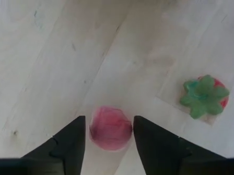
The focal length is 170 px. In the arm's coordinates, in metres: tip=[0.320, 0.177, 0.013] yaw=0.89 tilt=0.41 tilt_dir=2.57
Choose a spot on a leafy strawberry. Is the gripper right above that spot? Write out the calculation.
Leafy strawberry: at (204, 96)
Going straight down, the gripper lands at: (110, 123)
Offset right in the image ≈ 0.060 m
Offset up in the image ≈ 0.018 m
Image right, in the arm's axes = (cos(yaw), sin(yaw)) = (cos(0.89), sin(0.89)) = (0.629, 0.777)
Image up, in the arm's axes = (-sin(yaw), cos(yaw)) = (-0.777, 0.629)
Move = offset right × image right + offset up × image up = 0.060 × (0.629, 0.777) + 0.018 × (-0.777, 0.629) = (0.024, 0.058) m
New position = tip + move = (0.320, 0.177) + (0.024, 0.058) = (0.344, 0.235) m
Distance to move = √(0.024² + 0.058²) = 0.063 m
Lined up (within 0.02 m)? 0.063 ≥ 0.02, so no
